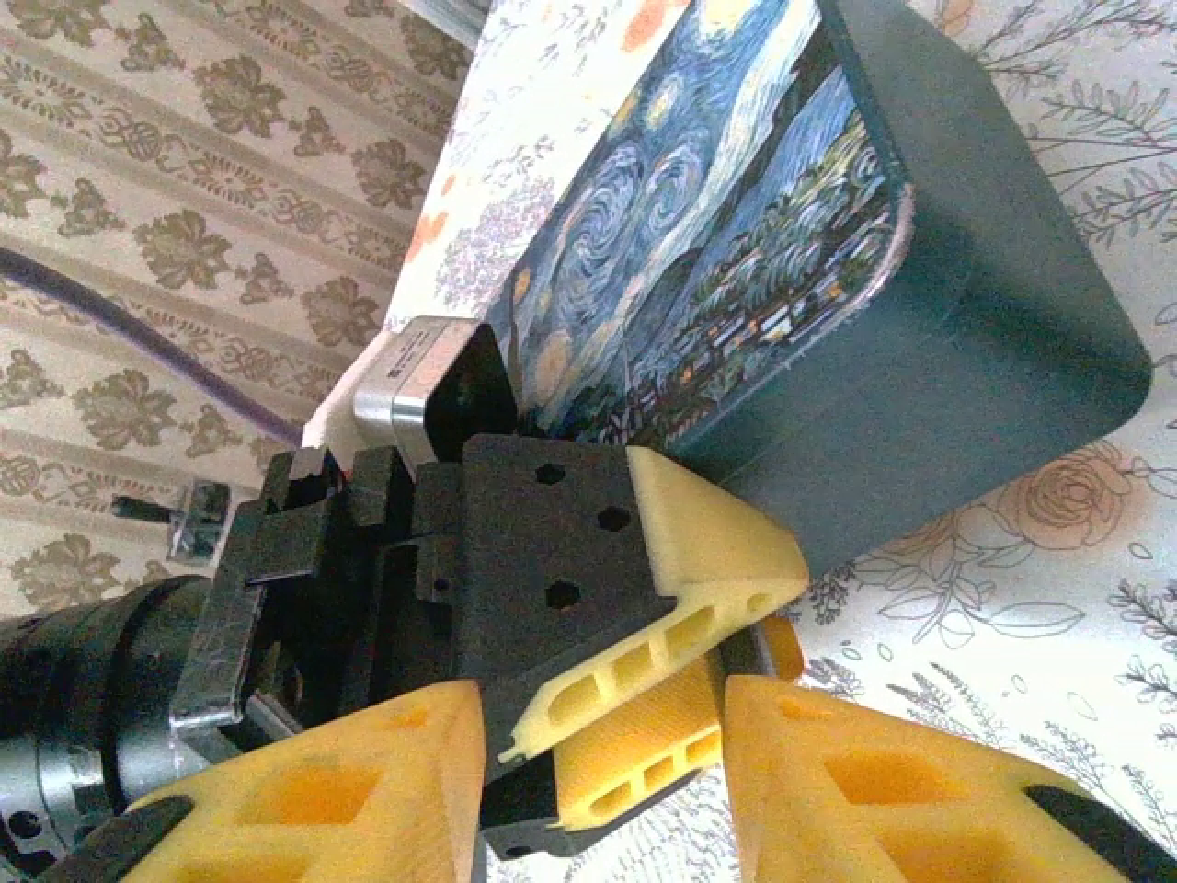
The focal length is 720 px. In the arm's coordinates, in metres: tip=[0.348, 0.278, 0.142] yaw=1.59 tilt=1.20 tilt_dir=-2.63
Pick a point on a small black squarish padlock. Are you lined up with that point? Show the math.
Small black squarish padlock: pixel (451, 398)
Going straight down, the gripper lands at: (1025, 767)
Error right in the image: about -0.066 m
Error up in the image: about 0.087 m
Image right, in the arm's axes = (cos(yaw), sin(yaw)) = (cos(1.59), sin(1.59)) = (-0.019, 1.000)
Image up, in the arm's axes = (-sin(yaw), cos(yaw)) = (-1.000, -0.019)
Move = error right * image right + error up * image up = -0.066 * (-0.019, 1.000) + 0.087 * (-1.000, -0.019) = (-0.086, -0.068) m
Target = tip + move = (0.348, 0.278) + (-0.086, -0.068) = (0.262, 0.210) m
Length of the move = sqrt((-0.086)^2 + (-0.068)^2) = 0.110 m
Lined up (within 0.02 m)? 0.110 >= 0.02, so no
